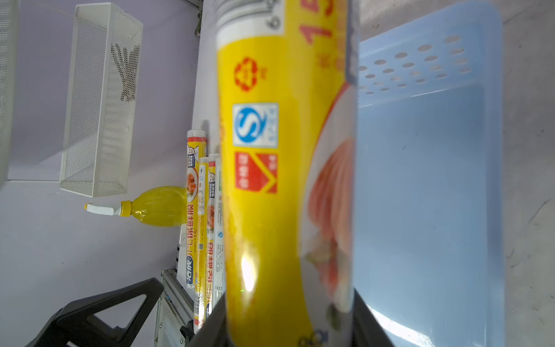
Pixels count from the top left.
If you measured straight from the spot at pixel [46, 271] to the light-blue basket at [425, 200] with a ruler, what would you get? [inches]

~28.8 inches

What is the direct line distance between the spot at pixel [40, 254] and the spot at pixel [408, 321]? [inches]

~27.2 inches

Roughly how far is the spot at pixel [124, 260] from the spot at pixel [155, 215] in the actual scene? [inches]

~8.4 inches

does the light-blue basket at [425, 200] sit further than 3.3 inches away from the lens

yes

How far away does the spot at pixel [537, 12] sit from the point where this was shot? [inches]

~6.0 inches

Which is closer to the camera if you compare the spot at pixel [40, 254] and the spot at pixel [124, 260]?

the spot at pixel [40, 254]

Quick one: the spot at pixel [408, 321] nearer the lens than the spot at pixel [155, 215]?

yes

